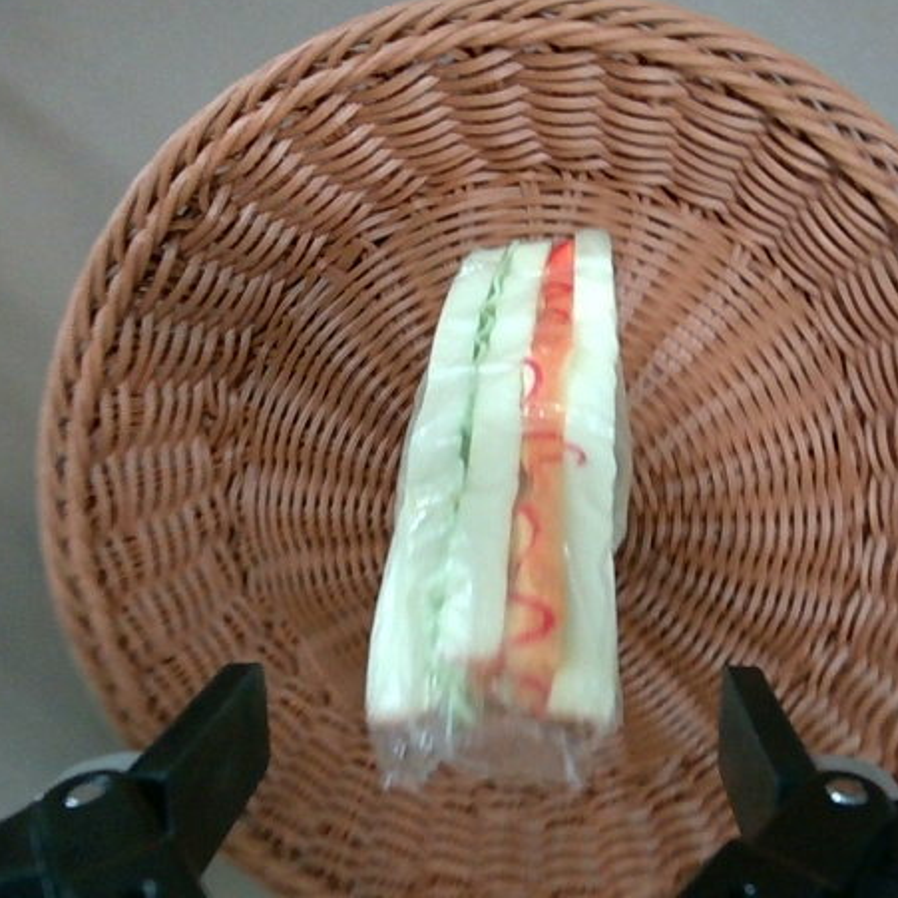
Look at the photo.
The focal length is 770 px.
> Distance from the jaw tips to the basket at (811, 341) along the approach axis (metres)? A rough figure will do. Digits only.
0.10
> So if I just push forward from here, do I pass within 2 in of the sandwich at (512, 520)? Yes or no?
Yes
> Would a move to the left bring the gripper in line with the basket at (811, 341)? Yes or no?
No
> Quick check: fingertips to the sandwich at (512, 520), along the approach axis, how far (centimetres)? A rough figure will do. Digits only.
1
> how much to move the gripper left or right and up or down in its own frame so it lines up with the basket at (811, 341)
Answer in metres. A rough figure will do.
right 0.09 and up 0.07
